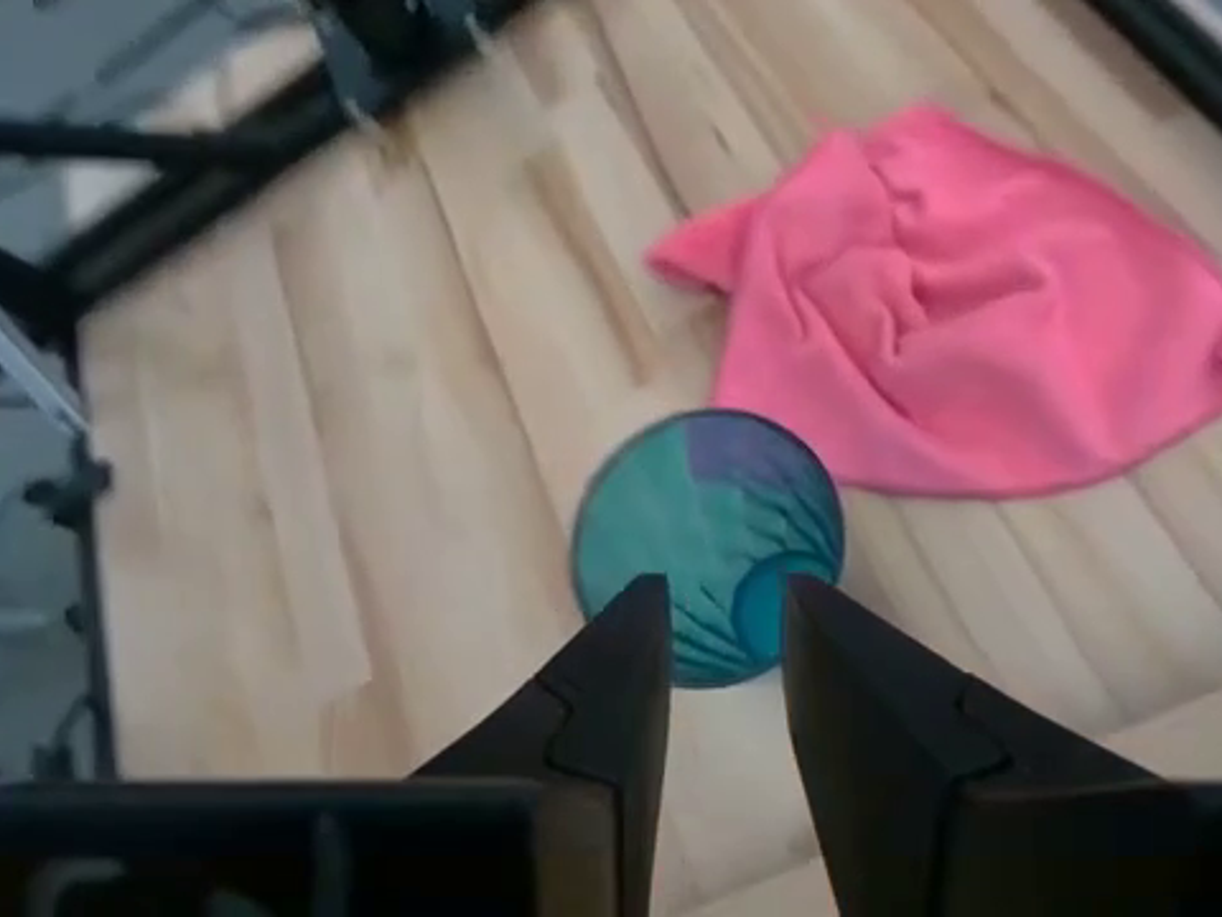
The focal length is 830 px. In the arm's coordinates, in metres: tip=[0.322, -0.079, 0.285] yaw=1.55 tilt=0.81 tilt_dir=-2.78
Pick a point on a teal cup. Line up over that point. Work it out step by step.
Teal cup: pixel (709, 546)
Spot straight below the gripper: (927, 738)
Error right in the image ~ -0.049 m
Error up in the image ~ 0.051 m
Image right, in the arm's axes = (cos(yaw), sin(yaw)) = (cos(1.55), sin(1.55)) = (0.021, 1.000)
Image up, in the arm's axes = (-sin(yaw), cos(yaw)) = (-1.000, 0.021)
Move = error right * image right + error up * image up = -0.049 * (0.021, 1.000) + 0.051 * (-1.000, 0.021) = (-0.052, -0.048) m
New position = tip + move = (0.322, -0.079) + (-0.052, -0.048) = (0.270, -0.127) m
Distance to move = sqrt((-0.052)**2 + (-0.048)**2) = 0.071 m
Already lined up (within 0.02 m)? 0.071 >= 0.02, so no
